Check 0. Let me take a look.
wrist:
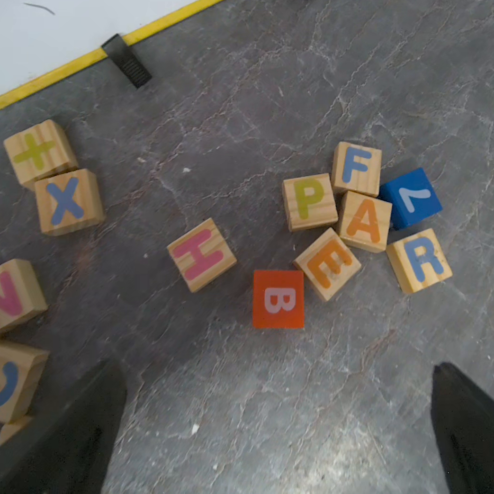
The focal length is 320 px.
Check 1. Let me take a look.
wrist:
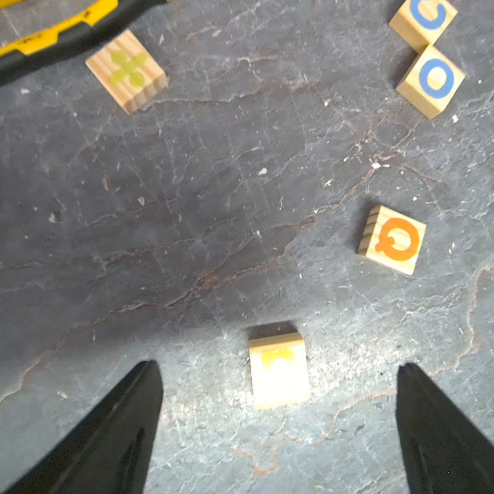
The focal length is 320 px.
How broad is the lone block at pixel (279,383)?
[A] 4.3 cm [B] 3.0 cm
[B] 3.0 cm

